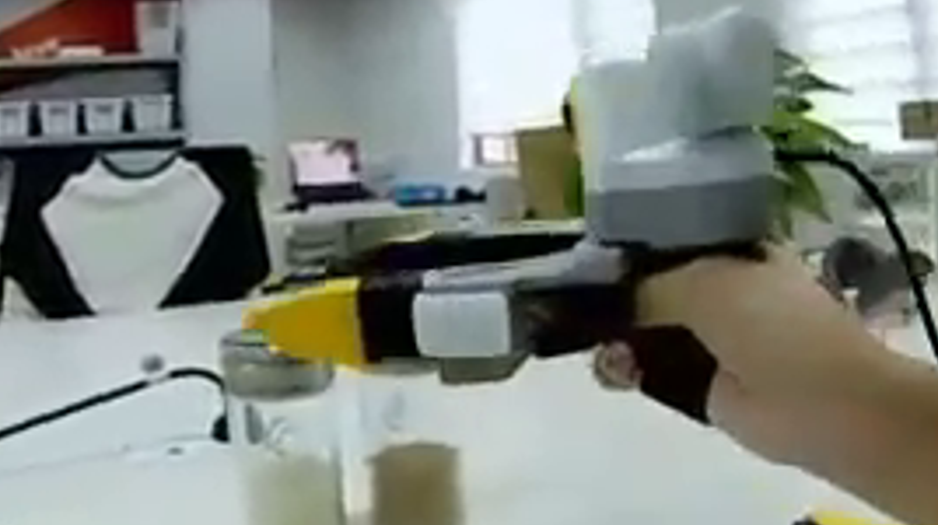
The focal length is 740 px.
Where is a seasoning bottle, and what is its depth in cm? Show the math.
Location: (285, 428)
Opposite edges: (238, 458), (336, 446)
Size in pixels = √((336 - 238)² + (458 - 446)²) = 99 px
Actual size ≈ 4.7 cm
Distance from the camera = focal length · actual size / size in pixels = 740 · 4.7 / 99 = 35.1 cm
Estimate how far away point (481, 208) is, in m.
3.32
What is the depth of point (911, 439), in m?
0.17
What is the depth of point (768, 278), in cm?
20.6
